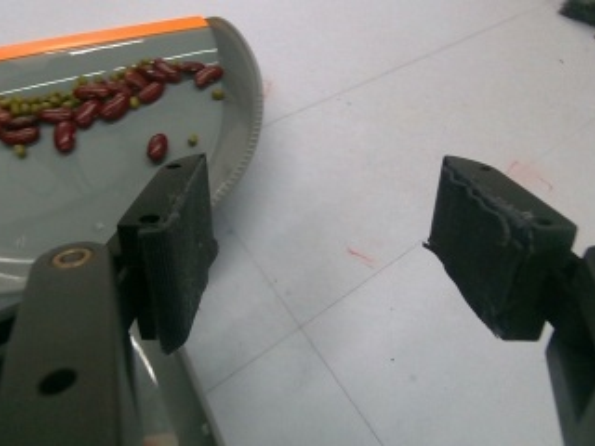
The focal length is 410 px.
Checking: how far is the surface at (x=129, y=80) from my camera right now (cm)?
About 20.0 centimeters.
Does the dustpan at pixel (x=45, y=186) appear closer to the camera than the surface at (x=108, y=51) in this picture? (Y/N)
Y
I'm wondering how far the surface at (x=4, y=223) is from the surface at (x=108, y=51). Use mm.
Close to 106 millimeters.
